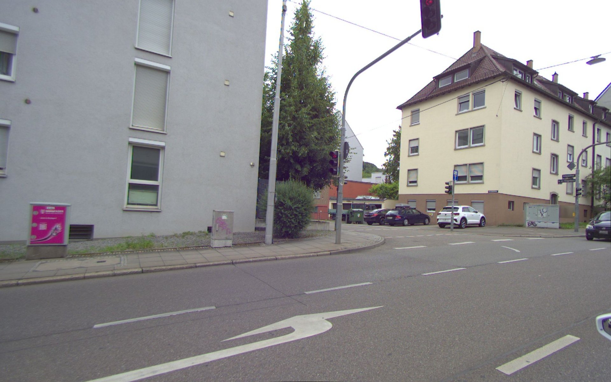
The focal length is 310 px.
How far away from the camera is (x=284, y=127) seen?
44.3 ft

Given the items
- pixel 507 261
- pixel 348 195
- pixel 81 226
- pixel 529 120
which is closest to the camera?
pixel 507 261

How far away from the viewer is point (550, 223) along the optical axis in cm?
2232

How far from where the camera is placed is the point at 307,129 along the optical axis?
14.7m

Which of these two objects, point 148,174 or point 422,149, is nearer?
point 148,174

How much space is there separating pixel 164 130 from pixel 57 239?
5.09 metres

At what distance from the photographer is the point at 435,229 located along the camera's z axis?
726 inches

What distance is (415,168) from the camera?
30.5 meters

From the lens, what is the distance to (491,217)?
24.0 meters

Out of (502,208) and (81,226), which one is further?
(502,208)

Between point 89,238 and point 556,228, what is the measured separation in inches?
978

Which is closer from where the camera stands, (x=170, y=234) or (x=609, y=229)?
(x=170, y=234)

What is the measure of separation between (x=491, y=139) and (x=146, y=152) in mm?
24081

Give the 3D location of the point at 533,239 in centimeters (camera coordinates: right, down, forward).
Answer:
(959, 190, 1330)

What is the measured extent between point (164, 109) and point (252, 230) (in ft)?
18.1

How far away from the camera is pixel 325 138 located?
1460cm

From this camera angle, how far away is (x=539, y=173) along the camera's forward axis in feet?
89.5

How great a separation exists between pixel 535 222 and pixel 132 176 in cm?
2551

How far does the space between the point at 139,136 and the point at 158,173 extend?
1372mm

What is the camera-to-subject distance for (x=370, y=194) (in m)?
38.8

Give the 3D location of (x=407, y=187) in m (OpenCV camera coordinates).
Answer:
(9.93, -0.61, 31.10)

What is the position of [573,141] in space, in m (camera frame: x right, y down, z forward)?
(26.19, -4.94, 30.86)

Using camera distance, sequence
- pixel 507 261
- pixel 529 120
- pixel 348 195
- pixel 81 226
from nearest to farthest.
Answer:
pixel 507 261 → pixel 81 226 → pixel 529 120 → pixel 348 195
